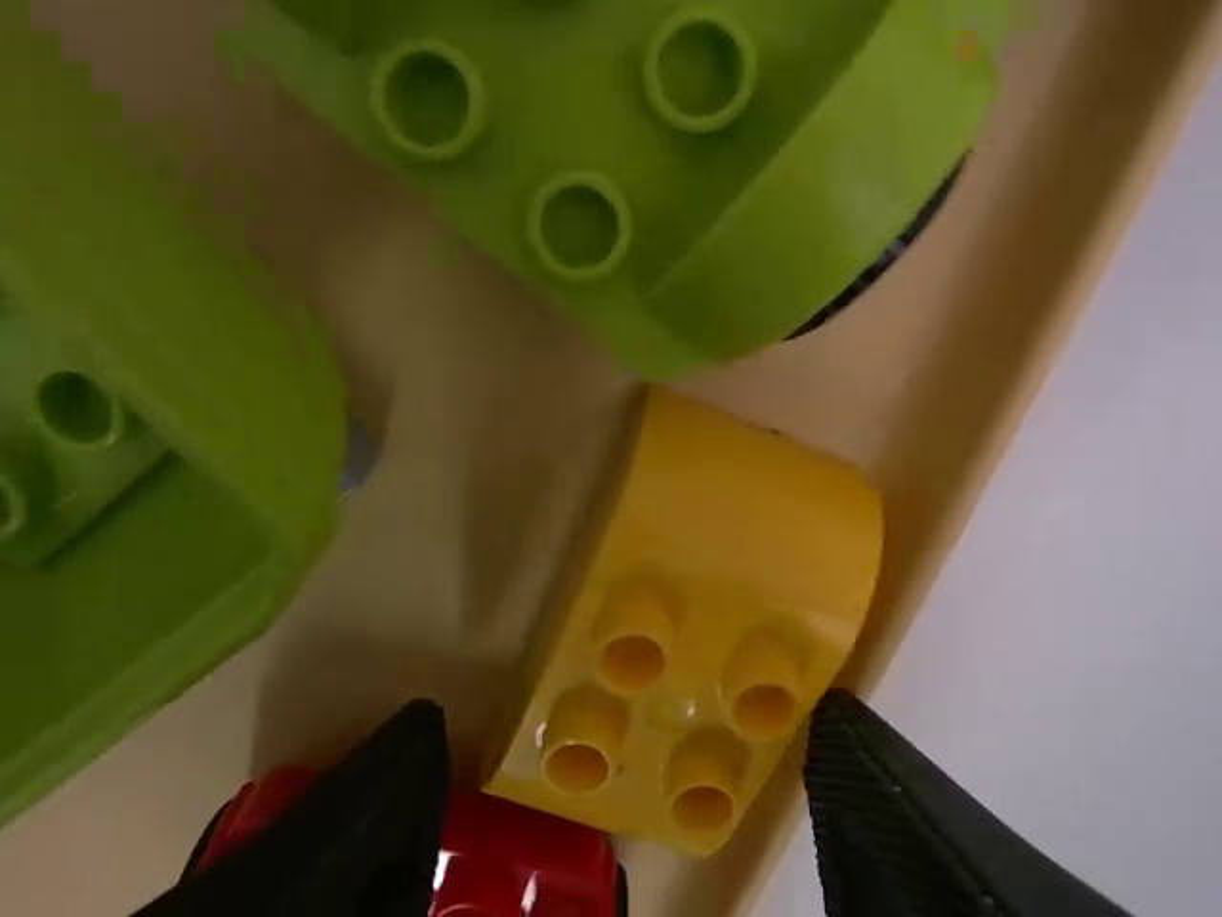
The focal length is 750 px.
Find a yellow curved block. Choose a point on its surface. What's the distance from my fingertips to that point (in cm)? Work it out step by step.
Where the fingertips would meet: at (631, 736), depth ≈ 9.5 cm
Yellow curved block: at (736, 526), depth ≈ 7.9 cm
Forward = object depth - fingertip depth = 7.9 - 9.5 = -1.6 cm
Right of the fingertips ≈ 1.1 cm
Down from the fingertips ≈ -2.8 cm
Distance = √(forward² + right² + down²) = √((-1.6)² + 1.1² + (-2.8)²) = 3.4 cm
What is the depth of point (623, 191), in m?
0.068
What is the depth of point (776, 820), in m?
0.107
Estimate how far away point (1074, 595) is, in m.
0.108
